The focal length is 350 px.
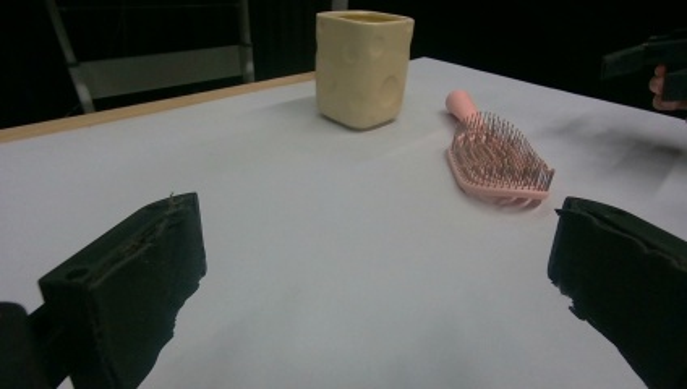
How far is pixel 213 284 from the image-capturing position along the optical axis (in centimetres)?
19.9

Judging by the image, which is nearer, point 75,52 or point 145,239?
point 145,239

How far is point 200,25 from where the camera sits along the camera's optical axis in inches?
66.64

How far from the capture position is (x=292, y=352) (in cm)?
16.7

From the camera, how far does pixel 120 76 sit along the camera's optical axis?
1506mm

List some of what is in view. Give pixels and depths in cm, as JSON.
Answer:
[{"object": "brush", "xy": [496, 153], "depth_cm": 32.6}]

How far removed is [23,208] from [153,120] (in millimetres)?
167

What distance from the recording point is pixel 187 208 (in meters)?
0.08

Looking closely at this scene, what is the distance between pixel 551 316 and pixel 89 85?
179.2 centimetres

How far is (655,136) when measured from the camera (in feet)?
1.39

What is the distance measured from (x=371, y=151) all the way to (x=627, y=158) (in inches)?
10.85

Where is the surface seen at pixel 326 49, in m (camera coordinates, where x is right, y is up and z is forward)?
(-0.018, 0.150, 0.362)

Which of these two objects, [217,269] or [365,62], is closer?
[217,269]

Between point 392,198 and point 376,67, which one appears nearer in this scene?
point 392,198

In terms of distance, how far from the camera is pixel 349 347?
0.17 metres

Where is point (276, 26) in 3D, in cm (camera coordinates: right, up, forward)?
(-34.9, 87.2, 181.6)

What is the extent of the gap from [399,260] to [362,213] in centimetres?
5.3

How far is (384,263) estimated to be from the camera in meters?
0.22
